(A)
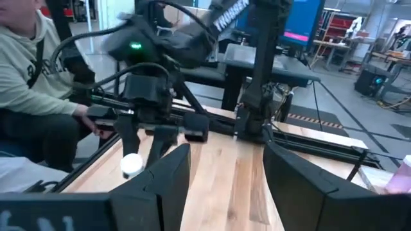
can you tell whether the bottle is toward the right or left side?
right
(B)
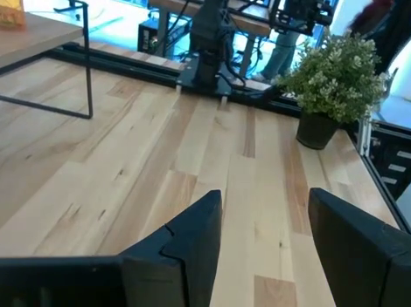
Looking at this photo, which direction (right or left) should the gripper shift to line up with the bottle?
left
